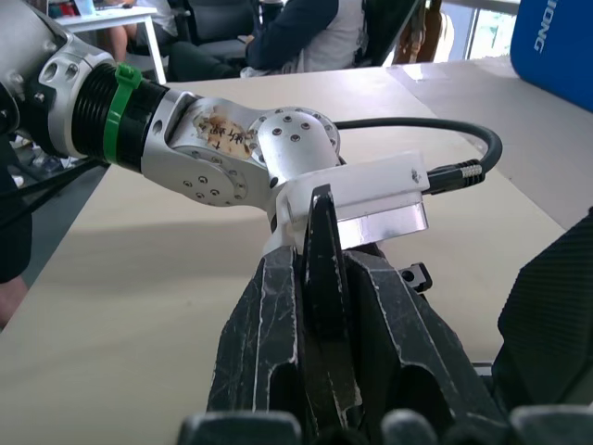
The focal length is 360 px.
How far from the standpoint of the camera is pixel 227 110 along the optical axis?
209 mm

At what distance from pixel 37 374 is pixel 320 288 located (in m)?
0.198

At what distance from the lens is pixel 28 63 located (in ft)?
0.608

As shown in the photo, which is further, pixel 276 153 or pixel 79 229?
pixel 79 229

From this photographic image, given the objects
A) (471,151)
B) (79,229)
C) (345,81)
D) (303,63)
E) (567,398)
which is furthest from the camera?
(303,63)

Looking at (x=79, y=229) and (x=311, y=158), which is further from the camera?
(x=79, y=229)

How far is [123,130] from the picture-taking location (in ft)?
0.647

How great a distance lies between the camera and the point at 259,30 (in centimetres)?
127.0

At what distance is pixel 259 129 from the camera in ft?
0.660

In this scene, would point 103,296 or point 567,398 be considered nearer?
point 567,398

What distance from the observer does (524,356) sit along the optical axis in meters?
0.093

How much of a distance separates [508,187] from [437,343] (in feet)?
0.972

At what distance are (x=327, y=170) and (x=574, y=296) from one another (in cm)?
7.1

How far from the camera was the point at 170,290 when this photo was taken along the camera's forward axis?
0.236 metres

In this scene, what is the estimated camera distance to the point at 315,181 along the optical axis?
0.112 m

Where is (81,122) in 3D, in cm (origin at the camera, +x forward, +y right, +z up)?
(19.5, -11.9, 5.3)

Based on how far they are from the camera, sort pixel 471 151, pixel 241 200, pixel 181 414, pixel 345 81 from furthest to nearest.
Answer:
pixel 345 81
pixel 471 151
pixel 241 200
pixel 181 414

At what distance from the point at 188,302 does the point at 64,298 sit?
0.281 feet

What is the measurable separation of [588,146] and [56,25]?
1.508 ft

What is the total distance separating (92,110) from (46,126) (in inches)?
1.10

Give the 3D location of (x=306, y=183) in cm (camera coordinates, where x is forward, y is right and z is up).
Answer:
(11.3, 0.3, 1.1)

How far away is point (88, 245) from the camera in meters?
0.277

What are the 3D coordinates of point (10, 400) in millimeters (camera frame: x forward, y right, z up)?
(180, -146, -93)
